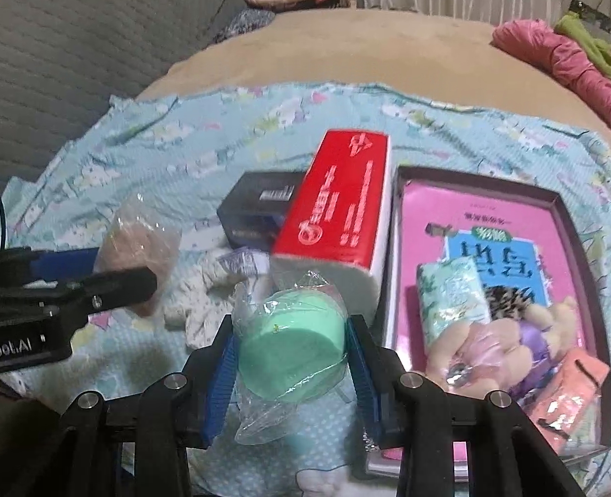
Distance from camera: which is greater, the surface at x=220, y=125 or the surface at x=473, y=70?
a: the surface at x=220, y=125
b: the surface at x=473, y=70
b
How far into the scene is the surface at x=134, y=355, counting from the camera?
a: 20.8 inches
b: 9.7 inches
b
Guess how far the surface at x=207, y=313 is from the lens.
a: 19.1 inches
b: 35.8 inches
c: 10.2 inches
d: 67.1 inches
c
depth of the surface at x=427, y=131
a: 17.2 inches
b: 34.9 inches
a
